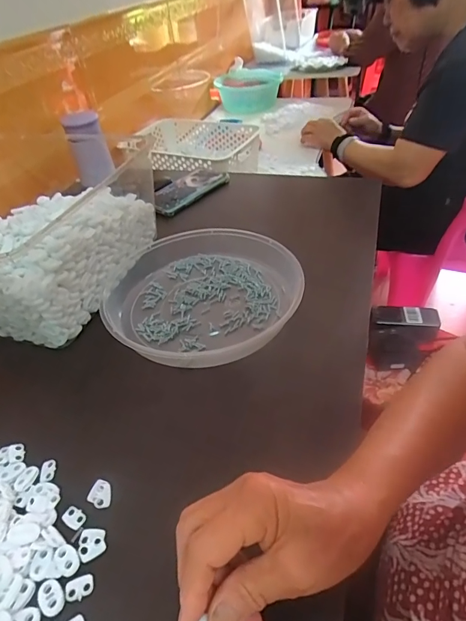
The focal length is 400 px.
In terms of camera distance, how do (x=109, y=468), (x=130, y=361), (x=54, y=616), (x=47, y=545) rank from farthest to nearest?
(x=130, y=361)
(x=109, y=468)
(x=47, y=545)
(x=54, y=616)

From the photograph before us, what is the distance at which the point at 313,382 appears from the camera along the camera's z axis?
0.398 metres

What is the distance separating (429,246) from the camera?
1.070 metres

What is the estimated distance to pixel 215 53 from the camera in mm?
2216

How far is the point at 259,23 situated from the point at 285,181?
69.87 inches

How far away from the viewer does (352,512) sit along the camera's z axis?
8.90 inches

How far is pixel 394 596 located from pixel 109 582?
0.228 meters

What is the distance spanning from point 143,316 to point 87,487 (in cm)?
20.8

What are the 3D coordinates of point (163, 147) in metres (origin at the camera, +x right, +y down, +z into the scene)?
(-0.193, -0.453, 1.098)

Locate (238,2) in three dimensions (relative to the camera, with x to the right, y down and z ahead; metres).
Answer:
(0.027, -1.473, 1.889)

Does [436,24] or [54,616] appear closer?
[54,616]

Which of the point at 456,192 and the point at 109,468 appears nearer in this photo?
the point at 109,468

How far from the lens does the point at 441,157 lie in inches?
34.21

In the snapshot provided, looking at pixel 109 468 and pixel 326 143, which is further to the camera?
pixel 326 143

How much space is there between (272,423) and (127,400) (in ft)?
0.495

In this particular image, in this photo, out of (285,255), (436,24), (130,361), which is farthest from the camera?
(436,24)

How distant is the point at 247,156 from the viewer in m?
1.026

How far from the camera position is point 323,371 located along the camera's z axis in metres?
0.406

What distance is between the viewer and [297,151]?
111.2 centimetres

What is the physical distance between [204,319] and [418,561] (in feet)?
1.003

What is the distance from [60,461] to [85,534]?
0.244 ft

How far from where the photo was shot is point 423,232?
1.041 m

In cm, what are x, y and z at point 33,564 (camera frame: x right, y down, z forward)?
(-14.4, 18.3, 28.6)
